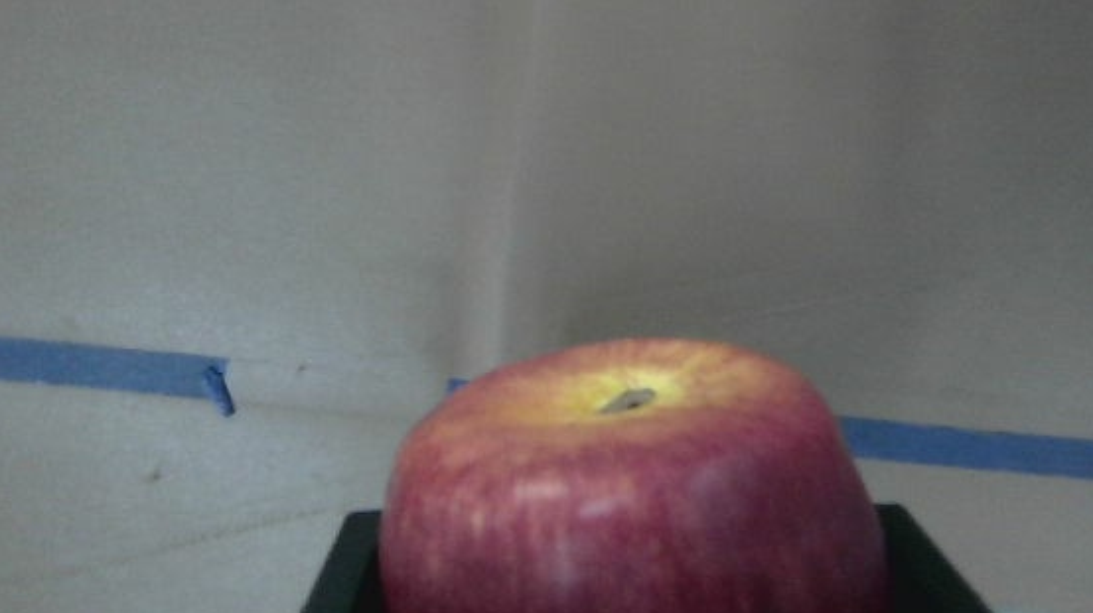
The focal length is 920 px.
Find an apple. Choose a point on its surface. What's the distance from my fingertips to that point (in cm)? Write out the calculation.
Where the fingertips would meet: at (619, 544), depth ≈ 16.0 cm
Apple: at (624, 511), depth ≈ 12.0 cm
Ahead = object depth - fingertip depth = 12.0 - 16.0 = -4.0 cm
Right of the fingertips ≈ -0.2 cm
Down from the fingertips ≈ -1.9 cm
Total distance = √(ahead² + right² + down²) = √((-4.0)² + (-0.2)² + (-1.9)²) = 4.4 cm
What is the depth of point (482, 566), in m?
0.121
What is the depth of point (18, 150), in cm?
20.2
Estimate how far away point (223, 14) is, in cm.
20.2
